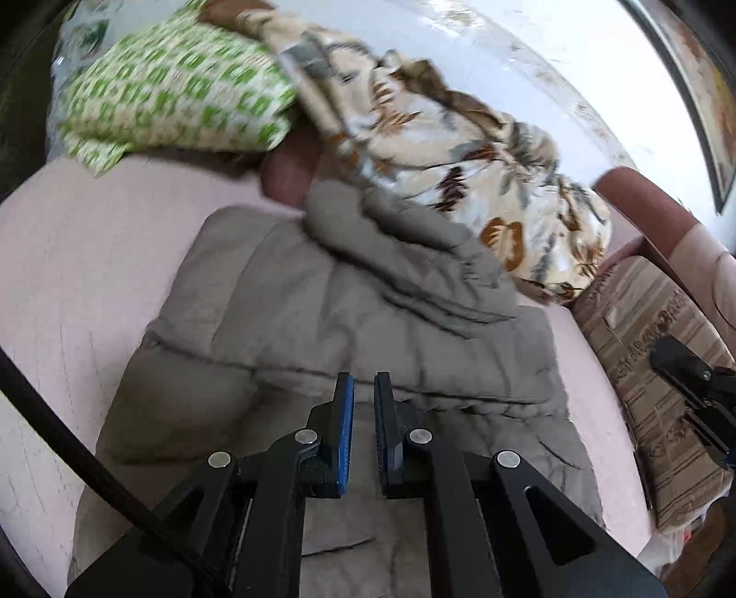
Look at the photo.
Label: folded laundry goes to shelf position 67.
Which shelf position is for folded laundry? Folded laundry goes to shelf position 67.
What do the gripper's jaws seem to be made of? They seem to be made of black plastic or metal.
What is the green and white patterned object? A pillow or cushion.
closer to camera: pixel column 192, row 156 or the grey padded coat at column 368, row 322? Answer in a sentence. Depth-wise, of pixel column 192, row 156 and the grey padded coat at column 368, row 322, the nearer is the grey padded coat at column 368, row 322.
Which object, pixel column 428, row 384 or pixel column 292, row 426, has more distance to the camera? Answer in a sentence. From the camera's viewpoint, the farther of pixel column 428, row 384 and pixel column 292, row 426 is pixel column 428, row 384.
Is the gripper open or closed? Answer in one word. Open
